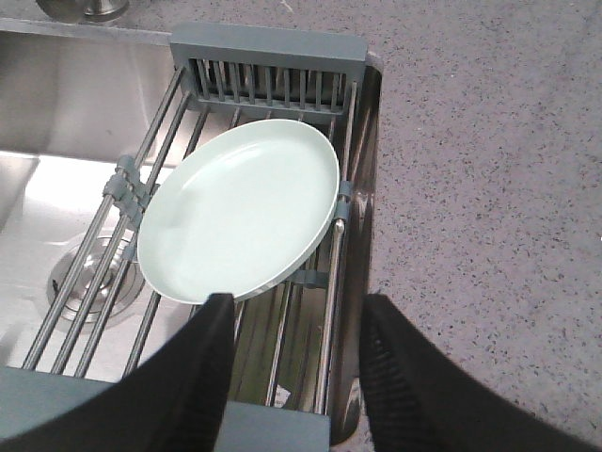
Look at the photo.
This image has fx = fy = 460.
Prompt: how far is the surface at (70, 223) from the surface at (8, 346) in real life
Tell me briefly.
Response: Straight-line distance, the surface at (8, 346) to the surface at (70, 223): 5.7in.

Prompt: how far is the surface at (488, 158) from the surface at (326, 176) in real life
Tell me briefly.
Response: Straight-line distance, the surface at (326, 176) to the surface at (488, 158): 5.1in.

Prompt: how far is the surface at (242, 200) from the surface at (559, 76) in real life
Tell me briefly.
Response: Straight-line distance, the surface at (559, 76) to the surface at (242, 200): 12.2in.

